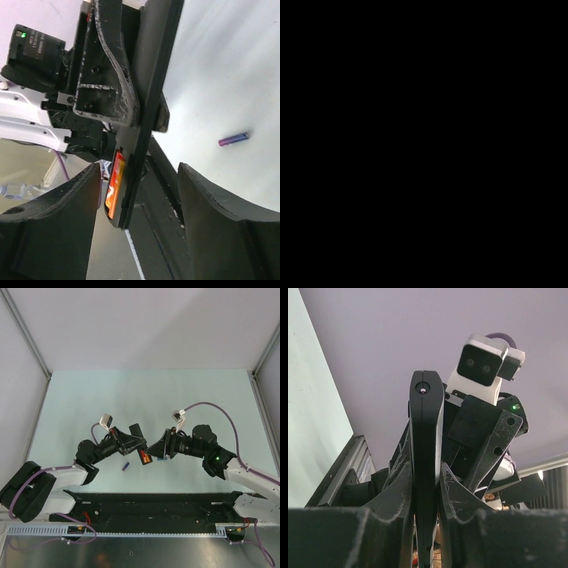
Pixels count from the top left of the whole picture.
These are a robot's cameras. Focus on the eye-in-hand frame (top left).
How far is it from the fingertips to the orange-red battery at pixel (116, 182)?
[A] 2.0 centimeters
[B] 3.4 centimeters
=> [A]
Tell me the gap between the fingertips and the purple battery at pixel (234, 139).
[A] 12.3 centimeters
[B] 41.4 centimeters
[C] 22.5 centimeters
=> [C]
